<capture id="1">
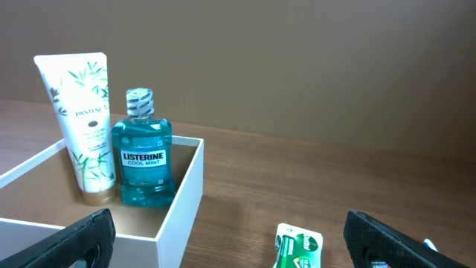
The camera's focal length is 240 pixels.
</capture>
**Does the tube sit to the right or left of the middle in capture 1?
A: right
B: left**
B: left

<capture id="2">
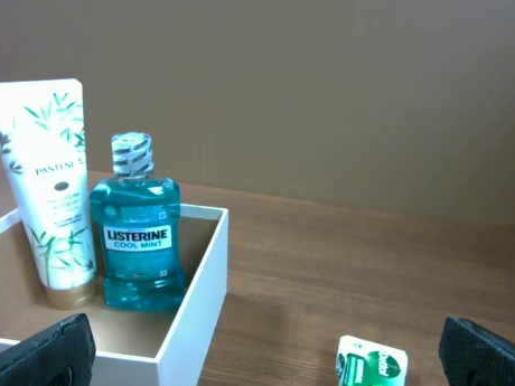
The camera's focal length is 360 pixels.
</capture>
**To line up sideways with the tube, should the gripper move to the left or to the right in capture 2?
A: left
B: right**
A: left

